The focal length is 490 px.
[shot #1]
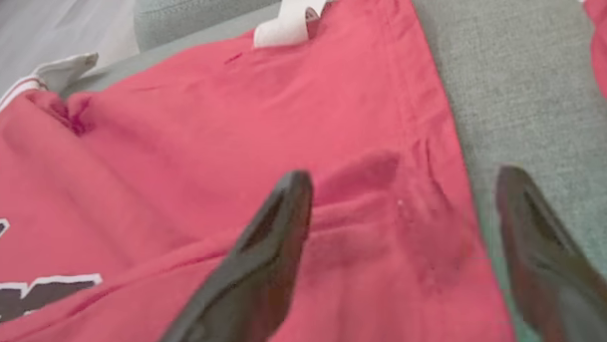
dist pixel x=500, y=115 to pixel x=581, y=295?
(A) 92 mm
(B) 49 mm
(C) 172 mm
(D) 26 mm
(A) 92 mm
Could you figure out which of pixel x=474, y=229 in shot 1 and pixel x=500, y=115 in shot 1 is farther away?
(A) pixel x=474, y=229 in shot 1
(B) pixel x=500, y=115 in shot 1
(B) pixel x=500, y=115 in shot 1
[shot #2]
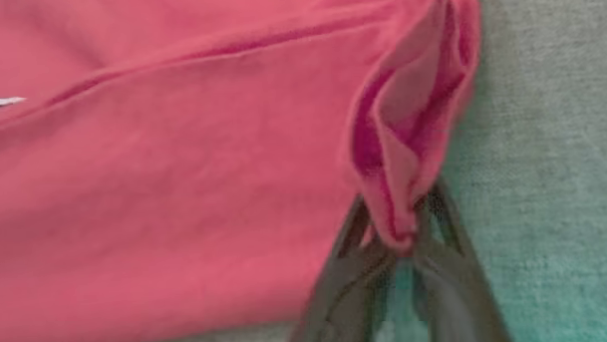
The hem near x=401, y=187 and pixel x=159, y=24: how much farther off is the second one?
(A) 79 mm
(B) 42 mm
(A) 79 mm
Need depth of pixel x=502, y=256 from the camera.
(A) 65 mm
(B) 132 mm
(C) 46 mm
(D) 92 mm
(D) 92 mm
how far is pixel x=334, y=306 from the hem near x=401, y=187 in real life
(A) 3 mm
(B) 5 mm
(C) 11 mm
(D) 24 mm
(D) 24 mm
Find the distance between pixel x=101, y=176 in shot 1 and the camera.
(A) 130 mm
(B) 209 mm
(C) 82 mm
(B) 209 mm
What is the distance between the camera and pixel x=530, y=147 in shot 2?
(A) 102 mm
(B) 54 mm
(A) 102 mm
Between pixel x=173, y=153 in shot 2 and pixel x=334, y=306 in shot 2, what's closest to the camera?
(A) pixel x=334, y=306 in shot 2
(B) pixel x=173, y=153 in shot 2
(A) pixel x=334, y=306 in shot 2
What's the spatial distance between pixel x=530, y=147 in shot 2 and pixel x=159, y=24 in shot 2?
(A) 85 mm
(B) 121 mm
(B) 121 mm
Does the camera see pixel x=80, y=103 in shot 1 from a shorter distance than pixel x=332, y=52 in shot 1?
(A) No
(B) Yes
(A) No
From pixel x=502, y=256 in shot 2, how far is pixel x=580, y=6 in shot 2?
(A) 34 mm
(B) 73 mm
(B) 73 mm
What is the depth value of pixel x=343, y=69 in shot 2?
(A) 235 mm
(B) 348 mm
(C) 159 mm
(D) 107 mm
(D) 107 mm
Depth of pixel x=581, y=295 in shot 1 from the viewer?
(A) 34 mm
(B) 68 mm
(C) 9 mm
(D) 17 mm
(B) 68 mm
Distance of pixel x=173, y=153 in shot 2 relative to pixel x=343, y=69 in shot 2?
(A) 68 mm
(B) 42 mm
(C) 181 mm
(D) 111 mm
(B) 42 mm
